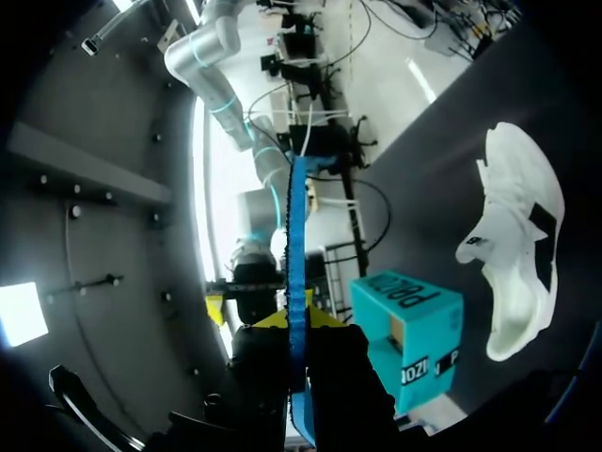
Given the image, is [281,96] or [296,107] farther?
[281,96]

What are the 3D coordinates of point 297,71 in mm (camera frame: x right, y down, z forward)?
(-56, -2443, 2314)

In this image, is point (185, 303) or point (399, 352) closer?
point (399, 352)

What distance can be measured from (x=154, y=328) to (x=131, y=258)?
1.068 metres

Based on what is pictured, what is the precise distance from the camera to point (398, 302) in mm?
376

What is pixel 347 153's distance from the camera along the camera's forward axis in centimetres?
228.8

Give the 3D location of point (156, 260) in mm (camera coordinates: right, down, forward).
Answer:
(-2319, 468, 2547)

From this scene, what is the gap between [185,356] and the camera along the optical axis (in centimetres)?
251.0

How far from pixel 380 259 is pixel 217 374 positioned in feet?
12.503

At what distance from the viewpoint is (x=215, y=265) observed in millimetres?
3184

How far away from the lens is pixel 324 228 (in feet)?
10.476

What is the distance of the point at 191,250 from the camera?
2.866m

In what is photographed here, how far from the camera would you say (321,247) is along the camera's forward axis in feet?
9.545

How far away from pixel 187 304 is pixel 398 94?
3.989 metres

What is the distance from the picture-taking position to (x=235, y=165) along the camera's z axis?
3.218m

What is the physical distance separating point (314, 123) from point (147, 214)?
3.036 meters

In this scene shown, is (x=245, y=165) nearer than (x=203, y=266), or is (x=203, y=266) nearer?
(x=203, y=266)

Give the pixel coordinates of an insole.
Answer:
[297,245]
